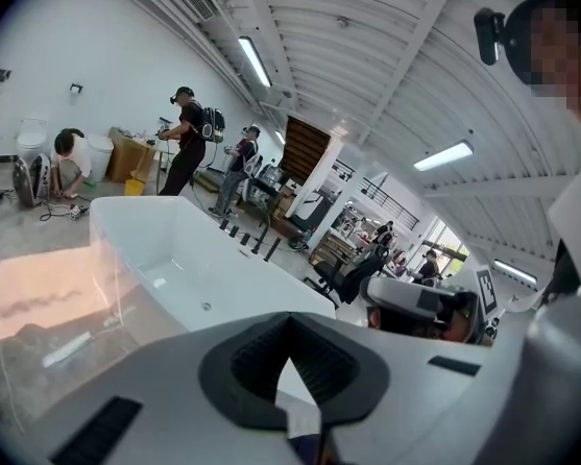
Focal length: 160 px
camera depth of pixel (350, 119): 88 inches.
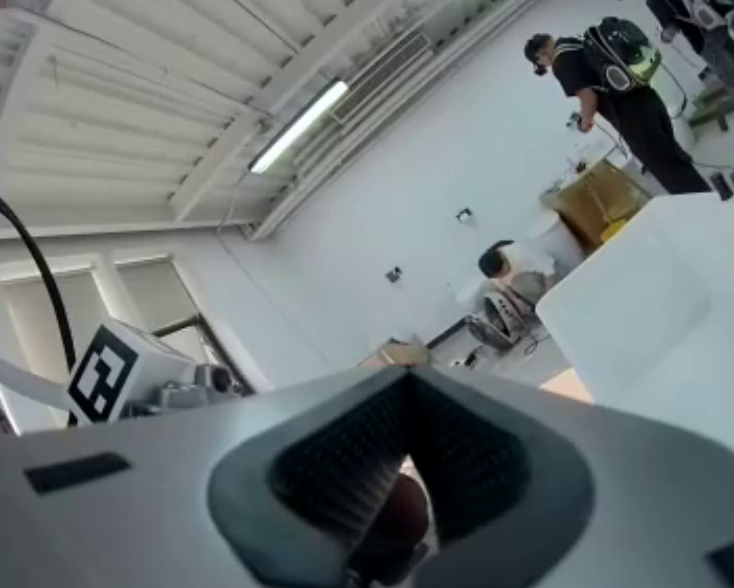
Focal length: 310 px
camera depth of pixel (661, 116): 40 inches.
